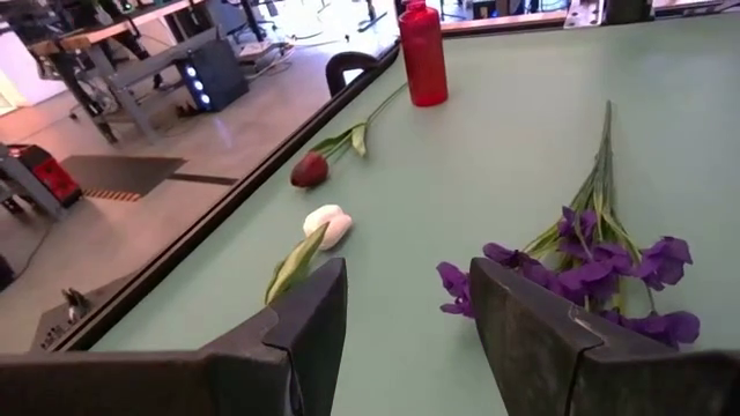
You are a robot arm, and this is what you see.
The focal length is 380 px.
Q: Give a pixel on a red bottle, and its distance along the optical axis in m.
A: (422, 54), 0.471 meters
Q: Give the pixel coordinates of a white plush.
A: Not found
